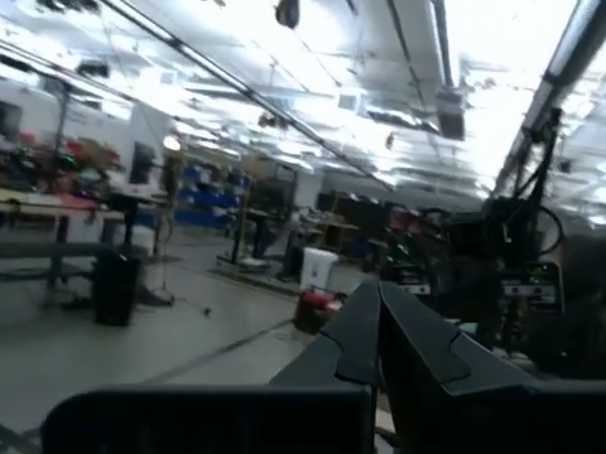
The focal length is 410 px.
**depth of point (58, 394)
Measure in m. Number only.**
2.34

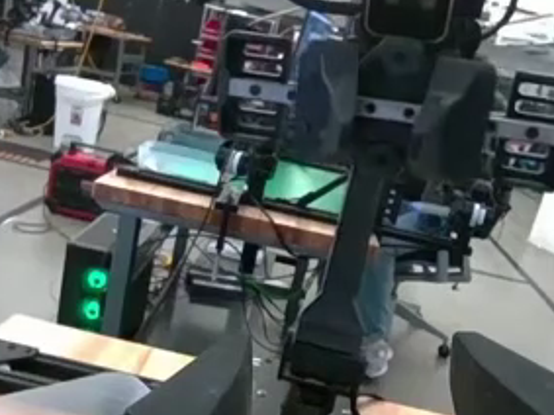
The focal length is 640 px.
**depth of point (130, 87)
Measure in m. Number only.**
5.39

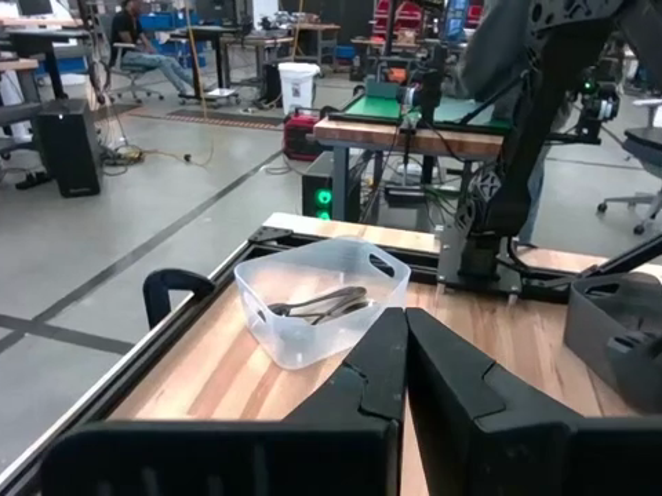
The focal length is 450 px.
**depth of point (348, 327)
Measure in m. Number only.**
0.54

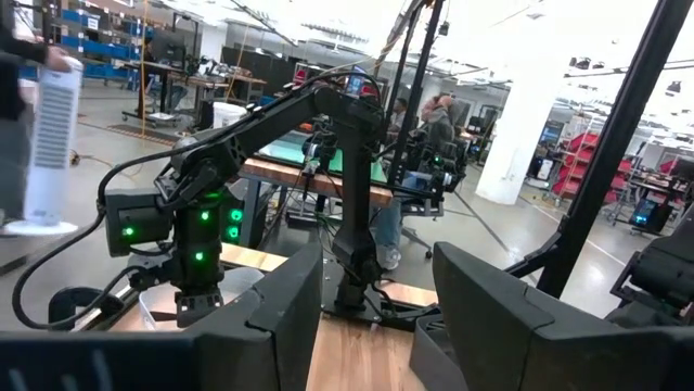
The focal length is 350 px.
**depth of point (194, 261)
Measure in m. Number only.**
0.45

